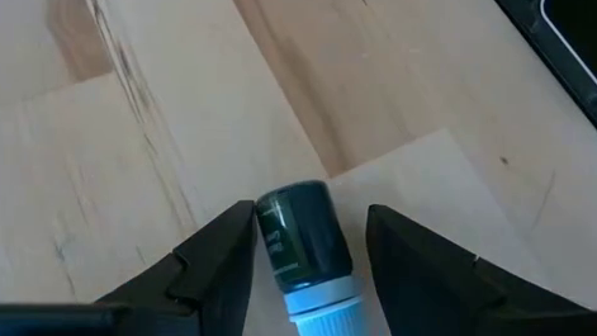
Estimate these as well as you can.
Compute the depth of pixel (224,161) in camera coordinates. (Unit: mm) Tell me briefly. Answer: About 104 millimetres.
Please report the distance between the lens and pixel (358,331). (Unit: mm) Tell me briefly. Answer: 92 millimetres or so.
What's the 3D distance pixel (166,170) to pixel (256,131), in mm? Tell me briefly. Answer: 25 millimetres
Measure the straight-line distance from pixel (34,77) to pixel (358,331). (Unit: mm) Tell me briefly. Answer: About 100 millimetres.
what is distance of pixel (388,289) to the camera
(Unit: mm) Tell me briefly. Answer: The depth is 93 millimetres.
